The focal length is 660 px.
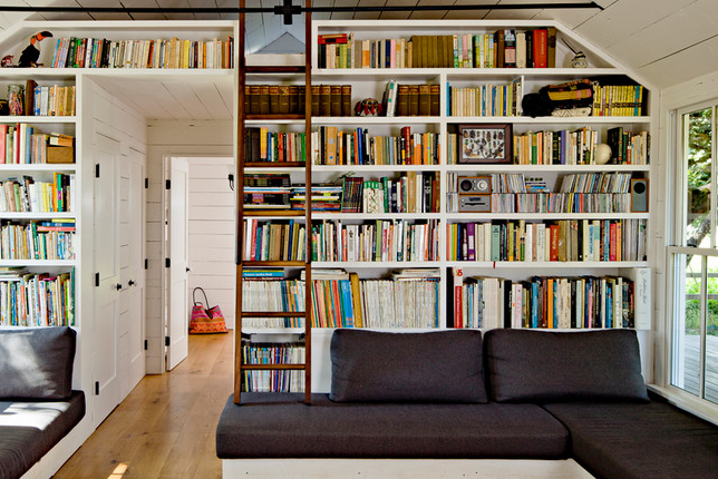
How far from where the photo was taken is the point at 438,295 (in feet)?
14.3

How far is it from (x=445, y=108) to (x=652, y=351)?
2.07 m

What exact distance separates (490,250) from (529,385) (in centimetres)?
89

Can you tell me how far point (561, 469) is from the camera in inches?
144

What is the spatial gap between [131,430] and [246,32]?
3830 millimetres

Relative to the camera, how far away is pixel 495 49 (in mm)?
4427

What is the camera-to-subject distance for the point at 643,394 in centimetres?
414

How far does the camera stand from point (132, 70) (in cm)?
417

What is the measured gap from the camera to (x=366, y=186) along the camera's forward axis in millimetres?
4282

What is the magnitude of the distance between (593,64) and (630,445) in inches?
96.5

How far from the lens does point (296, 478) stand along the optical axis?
3.54m

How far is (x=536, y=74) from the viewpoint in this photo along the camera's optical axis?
14.5 ft

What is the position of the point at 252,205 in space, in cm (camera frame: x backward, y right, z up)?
(-413, -67, 21)

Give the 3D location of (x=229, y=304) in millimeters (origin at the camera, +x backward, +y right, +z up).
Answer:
(-8885, -1775, -890)

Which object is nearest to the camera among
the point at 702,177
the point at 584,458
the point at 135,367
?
the point at 584,458

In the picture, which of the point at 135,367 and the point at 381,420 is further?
the point at 135,367

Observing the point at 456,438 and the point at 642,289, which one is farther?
the point at 642,289

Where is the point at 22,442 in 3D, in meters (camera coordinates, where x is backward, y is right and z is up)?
(-3.15, -1.67, -1.02)

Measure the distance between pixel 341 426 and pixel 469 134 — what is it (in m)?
2.03

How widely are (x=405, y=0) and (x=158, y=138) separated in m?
2.66

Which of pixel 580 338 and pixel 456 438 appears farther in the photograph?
pixel 580 338

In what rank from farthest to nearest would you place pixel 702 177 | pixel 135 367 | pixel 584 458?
1. pixel 135 367
2. pixel 702 177
3. pixel 584 458

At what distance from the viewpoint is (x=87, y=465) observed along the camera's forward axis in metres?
3.79
